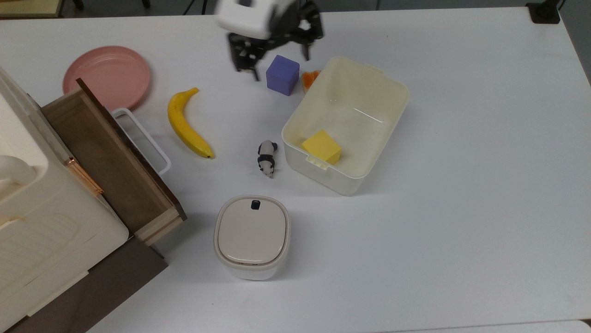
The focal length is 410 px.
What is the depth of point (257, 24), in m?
0.484
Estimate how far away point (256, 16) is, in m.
0.484
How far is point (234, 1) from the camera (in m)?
0.491
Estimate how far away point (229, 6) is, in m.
0.491
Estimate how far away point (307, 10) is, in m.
0.607
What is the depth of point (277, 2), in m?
0.497
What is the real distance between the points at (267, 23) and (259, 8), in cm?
2.0
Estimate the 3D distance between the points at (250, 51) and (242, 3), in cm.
15.7
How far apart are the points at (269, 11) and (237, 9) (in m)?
0.039
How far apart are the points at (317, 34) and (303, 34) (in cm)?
2.7
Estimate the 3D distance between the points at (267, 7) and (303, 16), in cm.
13.5
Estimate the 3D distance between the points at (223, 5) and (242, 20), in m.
0.032
